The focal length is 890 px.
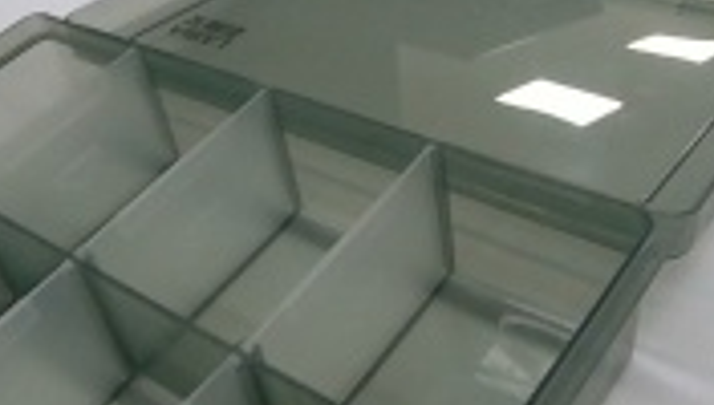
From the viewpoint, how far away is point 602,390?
178 mm

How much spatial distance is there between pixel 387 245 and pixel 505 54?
0.117m

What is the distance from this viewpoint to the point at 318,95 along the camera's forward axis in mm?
278

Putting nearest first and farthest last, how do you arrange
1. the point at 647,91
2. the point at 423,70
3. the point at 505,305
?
the point at 505,305 → the point at 647,91 → the point at 423,70

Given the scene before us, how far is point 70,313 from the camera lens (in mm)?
184

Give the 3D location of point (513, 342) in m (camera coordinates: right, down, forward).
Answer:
(0.035, 0.031, 0.200)

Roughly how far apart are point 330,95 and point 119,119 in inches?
2.70

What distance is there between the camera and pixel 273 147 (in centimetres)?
22.2

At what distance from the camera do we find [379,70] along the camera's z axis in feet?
0.932

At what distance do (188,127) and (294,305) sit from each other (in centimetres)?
10.2

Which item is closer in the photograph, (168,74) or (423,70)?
(168,74)

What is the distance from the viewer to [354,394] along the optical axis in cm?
19.6

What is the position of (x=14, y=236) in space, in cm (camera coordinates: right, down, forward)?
(-7.9, 0.8, 19.8)

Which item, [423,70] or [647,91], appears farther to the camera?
[423,70]

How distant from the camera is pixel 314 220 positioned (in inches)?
9.31

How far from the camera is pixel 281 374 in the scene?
15.3 cm

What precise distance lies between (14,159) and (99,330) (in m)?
0.054

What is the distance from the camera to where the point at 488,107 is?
264 millimetres

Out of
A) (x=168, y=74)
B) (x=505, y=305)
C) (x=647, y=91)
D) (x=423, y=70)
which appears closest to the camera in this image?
(x=505, y=305)

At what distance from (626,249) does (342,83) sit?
0.128 meters

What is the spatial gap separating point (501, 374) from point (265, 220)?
0.073 metres

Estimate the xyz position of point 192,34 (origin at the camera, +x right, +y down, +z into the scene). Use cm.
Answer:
(-5.6, -5.6, 29.4)
